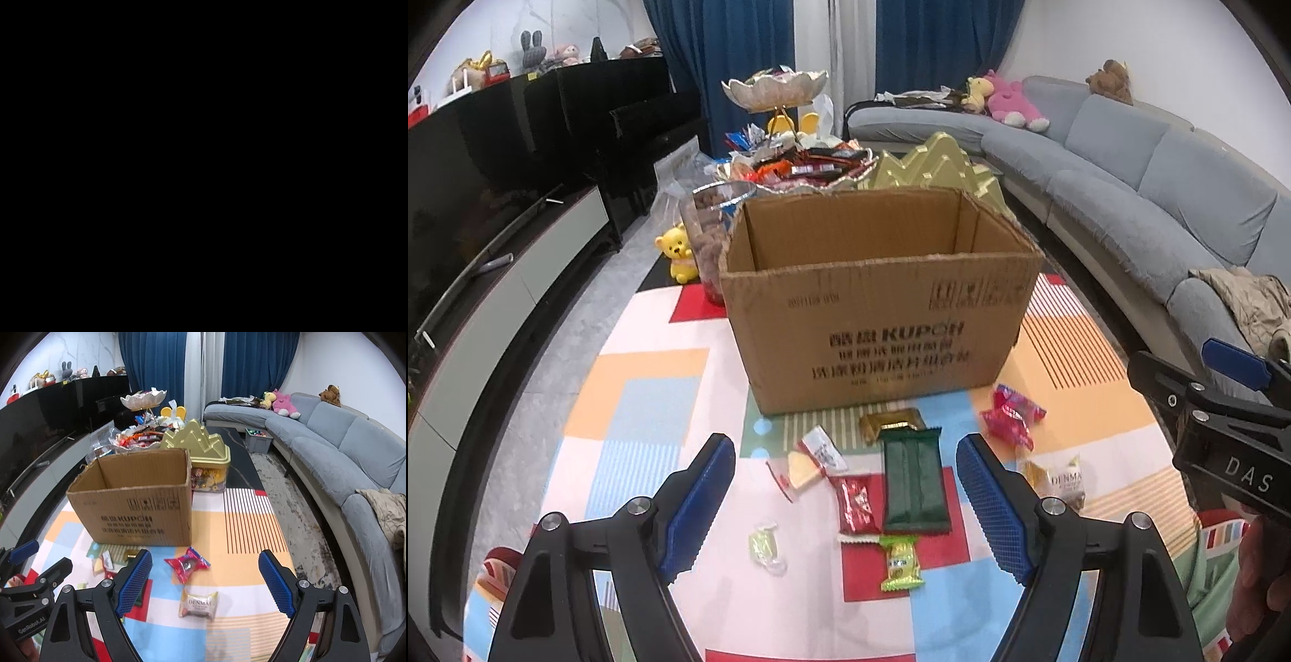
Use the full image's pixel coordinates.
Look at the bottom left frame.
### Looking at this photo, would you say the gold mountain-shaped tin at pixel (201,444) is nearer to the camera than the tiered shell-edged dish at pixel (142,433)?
yes

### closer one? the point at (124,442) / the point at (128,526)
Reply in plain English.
The point at (124,442) and the point at (128,526) differ in depth, and the closer of them is the point at (128,526).

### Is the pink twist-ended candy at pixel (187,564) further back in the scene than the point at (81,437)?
no

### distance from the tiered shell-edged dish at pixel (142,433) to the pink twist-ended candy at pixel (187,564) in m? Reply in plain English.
The segment joining the tiered shell-edged dish at pixel (142,433) and the pink twist-ended candy at pixel (187,564) has a length of 0.483 m.

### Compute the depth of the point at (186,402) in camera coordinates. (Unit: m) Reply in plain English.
Seen from the camera, the point at (186,402) lies at a depth of 2.071 m.

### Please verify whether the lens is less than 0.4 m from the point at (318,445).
no

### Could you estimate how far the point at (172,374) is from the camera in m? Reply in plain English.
The estimated depth of the point at (172,374) from the camera is 1.729 m.

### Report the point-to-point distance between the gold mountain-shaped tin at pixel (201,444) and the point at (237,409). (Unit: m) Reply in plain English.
The straight-line distance between the gold mountain-shaped tin at pixel (201,444) and the point at (237,409) is 1.621 m.

